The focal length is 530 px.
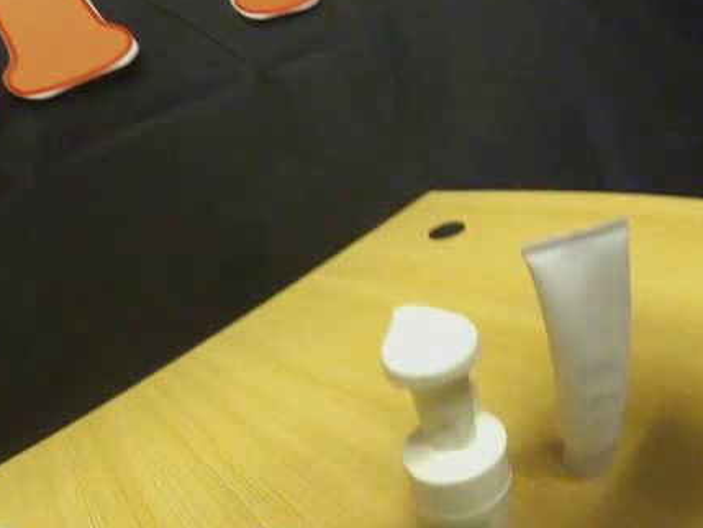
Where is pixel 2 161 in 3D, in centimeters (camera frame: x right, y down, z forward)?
(-37.0, -14.5, 47.8)

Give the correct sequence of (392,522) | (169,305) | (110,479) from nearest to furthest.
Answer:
1. (392,522)
2. (110,479)
3. (169,305)

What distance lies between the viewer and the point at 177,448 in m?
0.472

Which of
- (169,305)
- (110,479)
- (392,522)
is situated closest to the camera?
(392,522)

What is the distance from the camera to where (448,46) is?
2.209ft

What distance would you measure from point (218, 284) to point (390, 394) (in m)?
0.327

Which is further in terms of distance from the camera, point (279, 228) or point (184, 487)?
point (279, 228)

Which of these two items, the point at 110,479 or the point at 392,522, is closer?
the point at 392,522

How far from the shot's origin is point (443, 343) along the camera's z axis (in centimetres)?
18.2

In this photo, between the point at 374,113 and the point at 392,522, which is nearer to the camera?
the point at 392,522

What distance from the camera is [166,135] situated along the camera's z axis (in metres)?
0.605

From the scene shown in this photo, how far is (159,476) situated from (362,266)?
42.3 cm

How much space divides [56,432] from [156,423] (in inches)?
6.78

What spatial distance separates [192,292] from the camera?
0.665 m

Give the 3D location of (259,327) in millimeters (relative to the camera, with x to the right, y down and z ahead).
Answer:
(-119, 93, 673)

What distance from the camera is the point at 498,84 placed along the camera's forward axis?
704mm

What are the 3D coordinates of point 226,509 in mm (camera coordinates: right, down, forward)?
(-87, 224, 374)

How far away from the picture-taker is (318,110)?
724 mm

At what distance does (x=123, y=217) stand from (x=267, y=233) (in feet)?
0.688

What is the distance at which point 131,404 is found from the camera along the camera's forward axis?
58.2 cm

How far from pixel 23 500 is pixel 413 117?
0.750m

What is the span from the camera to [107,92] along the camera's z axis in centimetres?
54.8

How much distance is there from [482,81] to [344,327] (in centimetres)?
43.9
